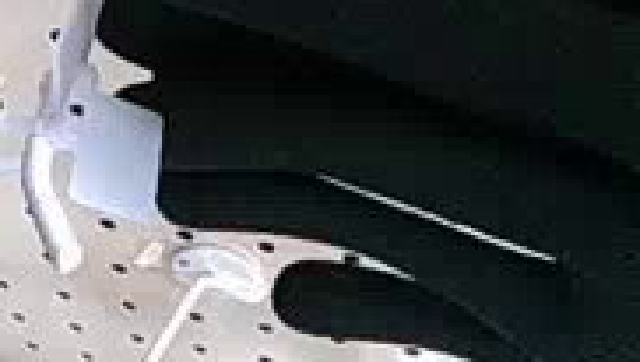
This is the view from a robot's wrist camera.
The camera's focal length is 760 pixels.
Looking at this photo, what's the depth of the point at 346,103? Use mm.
105 millimetres

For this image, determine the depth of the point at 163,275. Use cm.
29.2 centimetres

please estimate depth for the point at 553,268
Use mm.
115 millimetres

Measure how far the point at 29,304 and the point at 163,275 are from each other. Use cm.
7.8 centimetres

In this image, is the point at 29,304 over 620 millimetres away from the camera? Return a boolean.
False

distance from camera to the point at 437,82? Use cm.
9.1 centimetres

